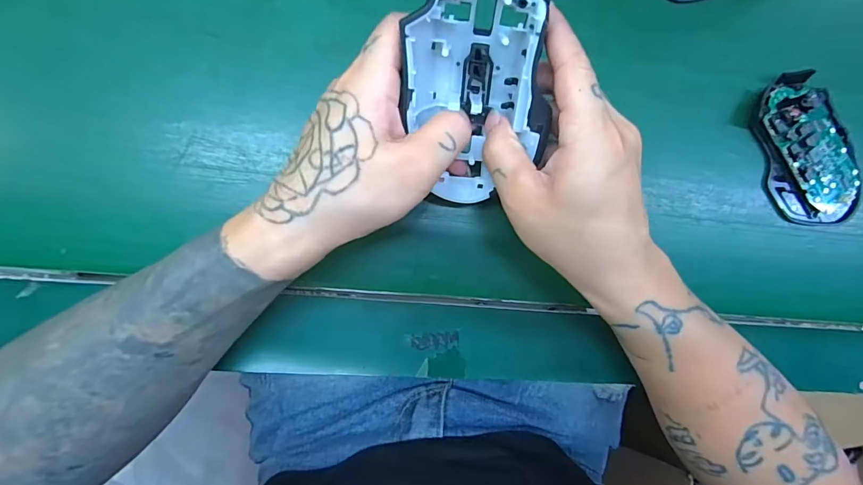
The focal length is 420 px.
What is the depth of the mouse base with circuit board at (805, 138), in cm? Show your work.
Edges: (786, 73), (823, 224)
Real size ≈ 11.4 cm
Apparent size = √((823 − 786)² + (224 − 73)²) = 155 px
Depth = focal length × real size ÷ apparent size = 420 × 11.4 ÷ 155 = 30.9 cm
